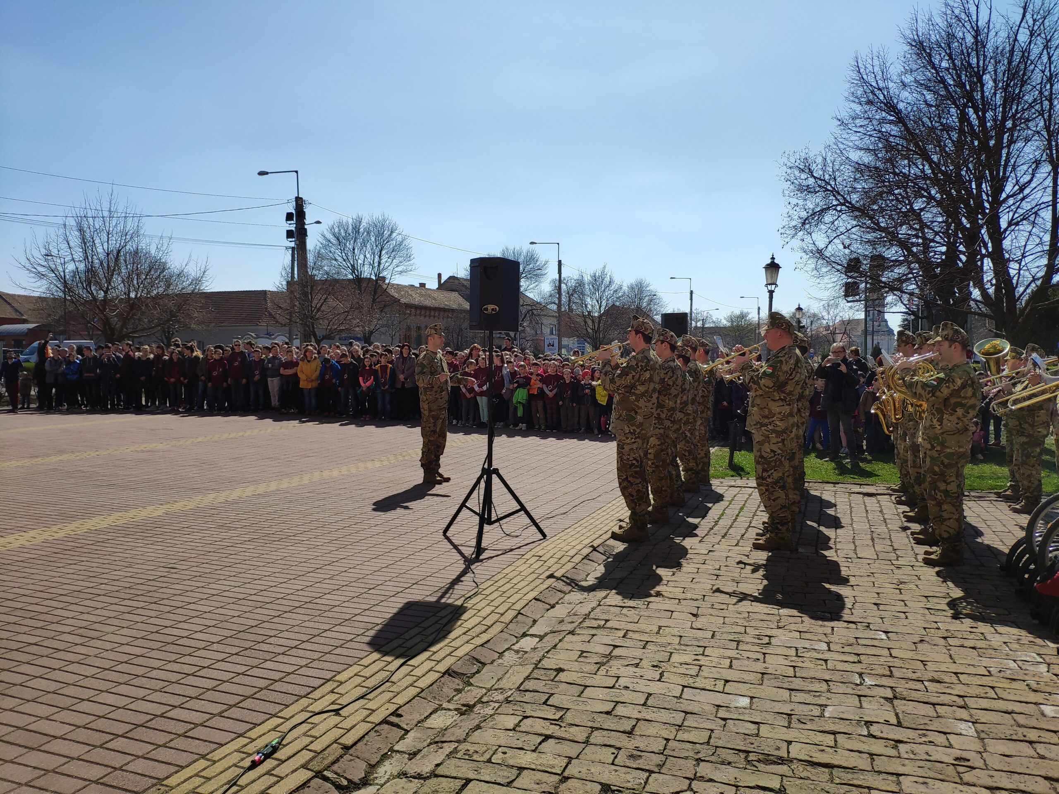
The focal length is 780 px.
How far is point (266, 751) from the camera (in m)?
3.555
